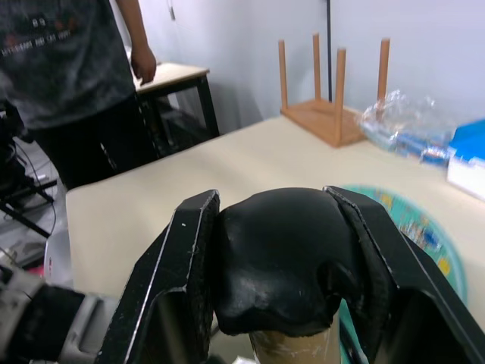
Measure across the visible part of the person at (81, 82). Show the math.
True span ≈ 34.1 cm
Endpoints: (10, 103), (129, 68)
Span in the image = √((129 - 10)² + (103 - 68)²) = 124 px
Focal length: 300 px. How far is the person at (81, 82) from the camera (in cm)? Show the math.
Distance from the camera = focal length × true span / span in the image = 300 × 34.1 / 124 = 82.5 cm
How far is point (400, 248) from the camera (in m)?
0.063
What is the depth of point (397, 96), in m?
0.635
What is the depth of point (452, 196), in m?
0.471
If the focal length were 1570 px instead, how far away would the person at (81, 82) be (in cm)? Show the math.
Distance from the camera = focal length × true span / span in the image = 1570 × 34.1 / 124 = 431.8 cm
